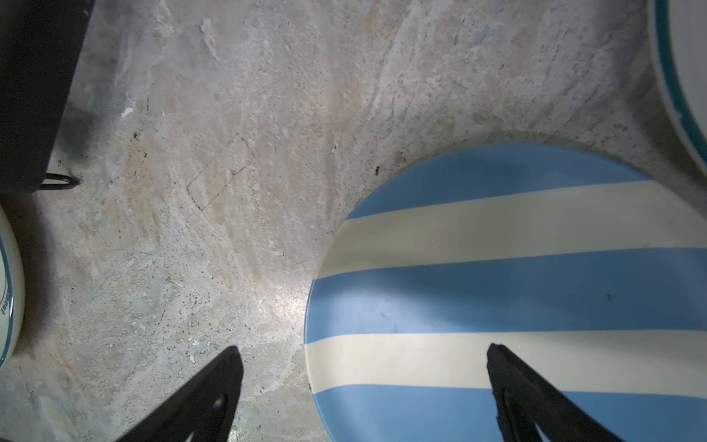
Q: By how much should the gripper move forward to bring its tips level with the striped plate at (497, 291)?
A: Around 32 mm
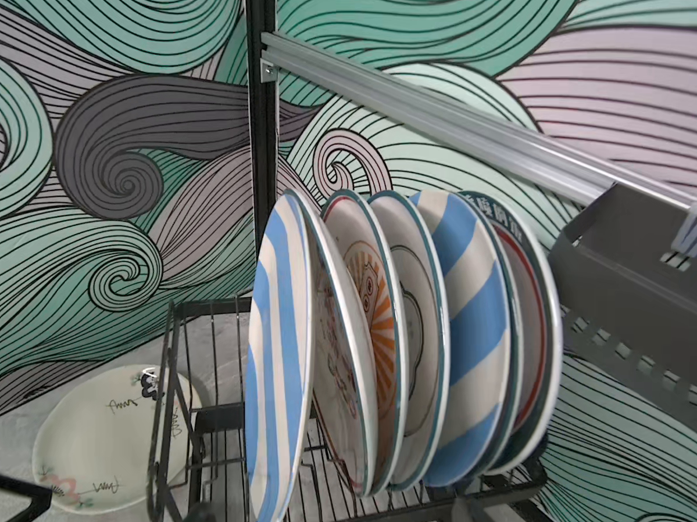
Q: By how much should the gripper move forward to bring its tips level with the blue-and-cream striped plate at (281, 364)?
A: Around 126 mm
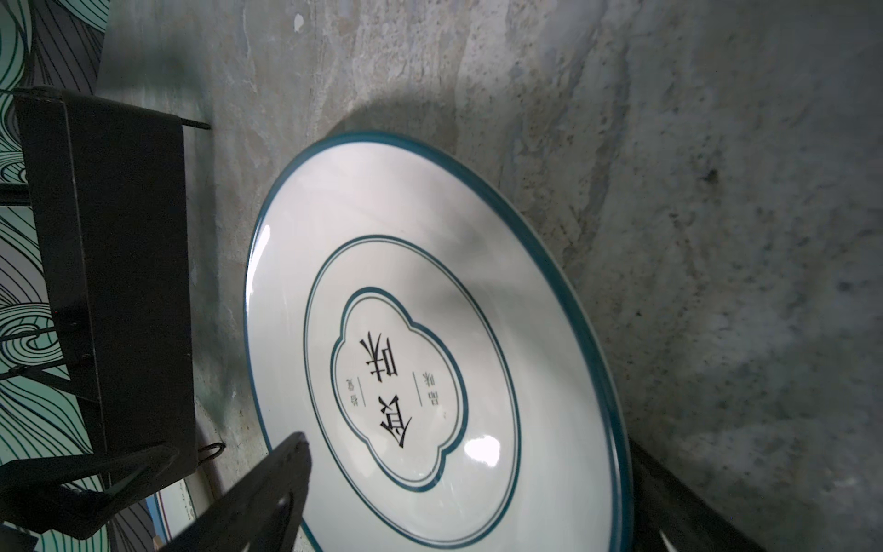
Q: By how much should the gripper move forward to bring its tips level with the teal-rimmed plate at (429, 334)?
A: Around 42 mm
